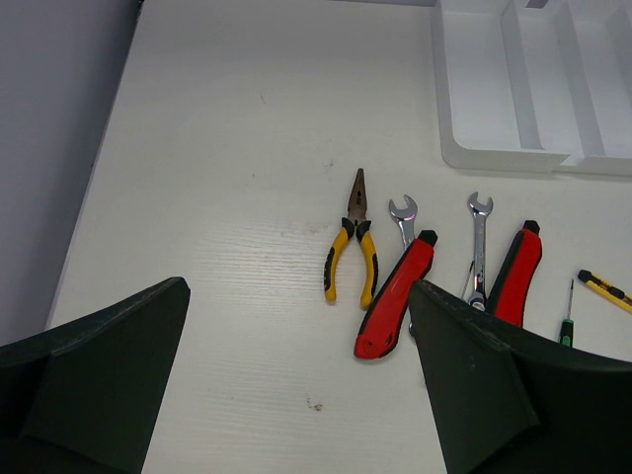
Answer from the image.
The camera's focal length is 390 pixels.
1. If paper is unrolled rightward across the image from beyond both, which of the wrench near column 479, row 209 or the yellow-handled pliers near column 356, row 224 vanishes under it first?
the yellow-handled pliers
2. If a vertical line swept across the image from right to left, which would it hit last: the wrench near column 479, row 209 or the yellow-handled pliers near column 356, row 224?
the yellow-handled pliers
